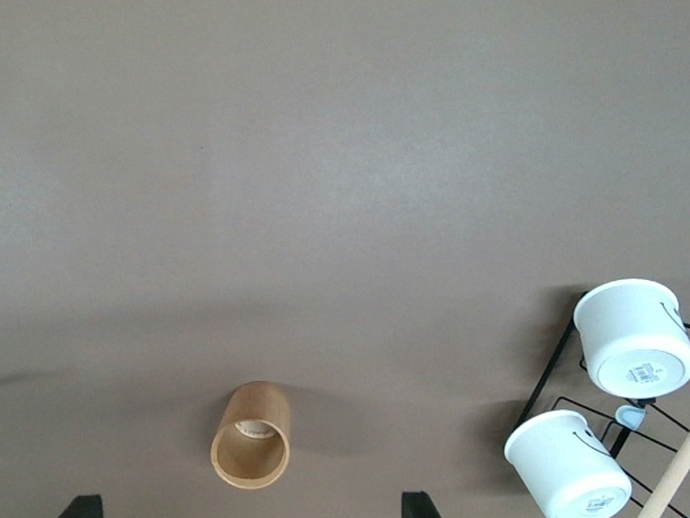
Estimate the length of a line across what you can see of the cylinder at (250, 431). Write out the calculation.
Physical size ≈ 12.7 cm
Endpoints: (248, 488), (253, 382)
Size in pixels = √((253 − 248)² + (488 − 382)²) = 106 px
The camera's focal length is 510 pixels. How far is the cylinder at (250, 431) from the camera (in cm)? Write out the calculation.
Depth = focal length × physical size / size in pixels = 510 × 12.7 / 106 = 61.1 cm
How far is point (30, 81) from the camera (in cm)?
58.5
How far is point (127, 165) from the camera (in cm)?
59.9
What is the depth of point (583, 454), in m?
0.496
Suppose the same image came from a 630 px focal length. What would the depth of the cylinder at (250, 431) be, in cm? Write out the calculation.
Depth = focal length × physical size / size in pixels = 630 × 12.7 / 106 = 75.5 cm
